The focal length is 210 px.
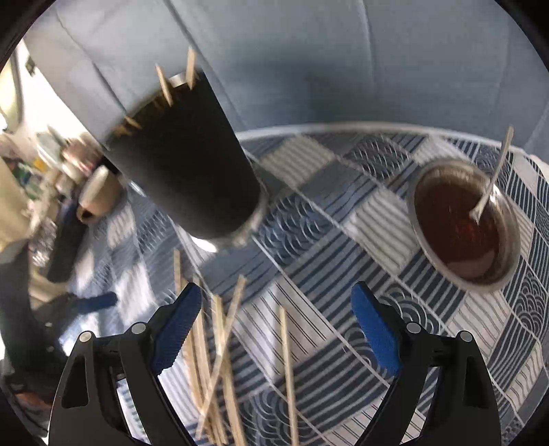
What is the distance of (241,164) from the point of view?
192 mm

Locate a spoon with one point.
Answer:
[490, 187]

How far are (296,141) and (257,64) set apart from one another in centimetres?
12.6

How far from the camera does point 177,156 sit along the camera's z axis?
0.434ft

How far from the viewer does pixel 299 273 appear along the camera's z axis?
0.20 meters

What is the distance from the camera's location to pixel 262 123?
11.74 inches

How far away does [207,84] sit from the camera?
0.13m

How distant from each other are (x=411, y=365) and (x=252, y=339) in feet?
0.52

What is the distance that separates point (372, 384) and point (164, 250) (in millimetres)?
286

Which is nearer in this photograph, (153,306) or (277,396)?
(277,396)

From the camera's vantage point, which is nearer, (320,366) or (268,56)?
(320,366)

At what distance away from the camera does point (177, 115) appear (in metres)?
0.11

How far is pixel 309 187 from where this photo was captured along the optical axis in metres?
0.24

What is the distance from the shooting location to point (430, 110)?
19.8 cm

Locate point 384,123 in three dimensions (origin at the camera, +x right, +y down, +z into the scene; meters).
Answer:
(0.160, -0.153, 0.249)

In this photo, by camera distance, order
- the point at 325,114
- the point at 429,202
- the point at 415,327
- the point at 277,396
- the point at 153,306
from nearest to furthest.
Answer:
the point at 415,327
the point at 277,396
the point at 429,202
the point at 153,306
the point at 325,114

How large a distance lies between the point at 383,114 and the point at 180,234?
1.074 ft

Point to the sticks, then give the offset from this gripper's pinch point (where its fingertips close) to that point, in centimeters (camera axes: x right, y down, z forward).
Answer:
(222, 343), offset (-5.2, 7.6, 5.0)

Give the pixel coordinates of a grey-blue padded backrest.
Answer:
(343, 51)

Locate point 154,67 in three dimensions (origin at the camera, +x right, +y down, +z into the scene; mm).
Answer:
(-175, -235, 203)
